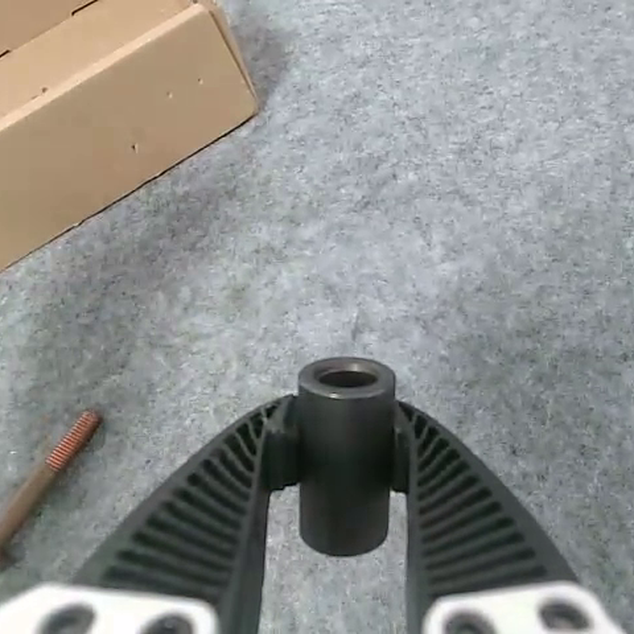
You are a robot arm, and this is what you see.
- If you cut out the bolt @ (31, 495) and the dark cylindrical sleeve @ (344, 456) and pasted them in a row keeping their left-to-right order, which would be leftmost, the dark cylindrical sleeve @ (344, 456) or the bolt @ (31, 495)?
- the bolt
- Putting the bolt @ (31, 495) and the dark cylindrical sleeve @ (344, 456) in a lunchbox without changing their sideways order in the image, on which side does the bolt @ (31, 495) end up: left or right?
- left
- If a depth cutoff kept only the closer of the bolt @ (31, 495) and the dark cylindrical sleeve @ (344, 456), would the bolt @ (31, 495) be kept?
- no
